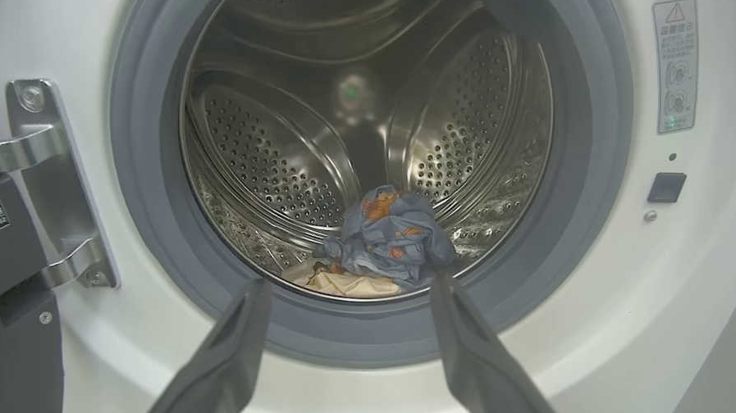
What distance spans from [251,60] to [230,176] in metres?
0.148

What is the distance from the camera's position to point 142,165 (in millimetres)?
227

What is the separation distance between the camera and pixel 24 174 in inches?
7.85

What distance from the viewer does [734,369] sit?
0.688 m

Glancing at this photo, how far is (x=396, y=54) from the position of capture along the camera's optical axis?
51.1 cm

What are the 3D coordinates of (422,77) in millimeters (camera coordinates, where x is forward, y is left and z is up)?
(527, -72, 170)

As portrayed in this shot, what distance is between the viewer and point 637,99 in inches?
9.35

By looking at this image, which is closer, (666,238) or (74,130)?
(74,130)

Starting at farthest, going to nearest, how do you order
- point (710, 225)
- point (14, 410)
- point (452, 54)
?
point (452, 54) → point (710, 225) → point (14, 410)

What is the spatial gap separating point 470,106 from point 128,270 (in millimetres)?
436

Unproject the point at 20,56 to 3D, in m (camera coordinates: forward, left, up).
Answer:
(0.193, 0.177, 0.077)

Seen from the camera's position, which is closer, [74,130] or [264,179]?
[74,130]

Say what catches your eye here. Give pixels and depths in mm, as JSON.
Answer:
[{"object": "perforated steel drum", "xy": [296, 135], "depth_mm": 543}]

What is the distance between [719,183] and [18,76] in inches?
16.53

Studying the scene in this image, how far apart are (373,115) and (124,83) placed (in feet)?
1.278

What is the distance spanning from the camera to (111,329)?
27.3cm

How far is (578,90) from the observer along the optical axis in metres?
0.241

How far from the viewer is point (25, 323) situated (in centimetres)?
19.9
